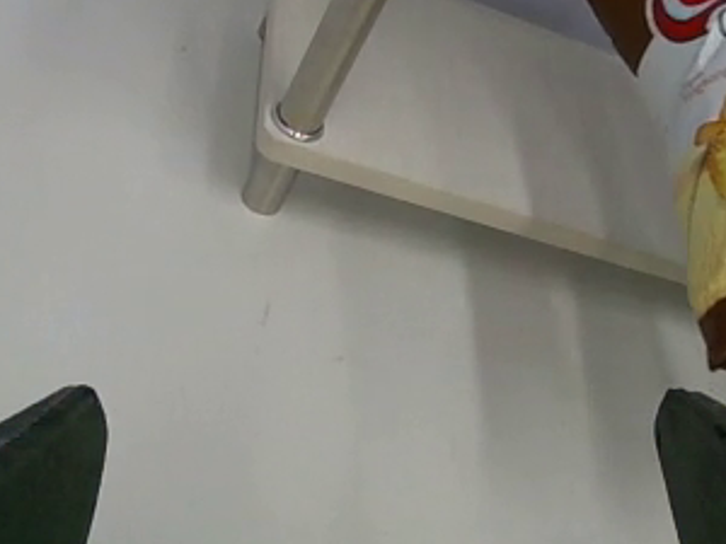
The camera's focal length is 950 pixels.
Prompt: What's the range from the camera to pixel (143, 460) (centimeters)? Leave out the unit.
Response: 43.8

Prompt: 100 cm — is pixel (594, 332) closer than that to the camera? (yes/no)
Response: Yes.

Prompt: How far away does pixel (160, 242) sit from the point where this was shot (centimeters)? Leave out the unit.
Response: 51.9

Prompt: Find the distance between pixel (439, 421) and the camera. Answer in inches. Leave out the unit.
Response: 20.4

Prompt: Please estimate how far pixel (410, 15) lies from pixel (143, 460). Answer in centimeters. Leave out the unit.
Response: 35.1

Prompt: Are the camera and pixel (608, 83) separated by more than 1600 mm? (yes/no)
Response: No.

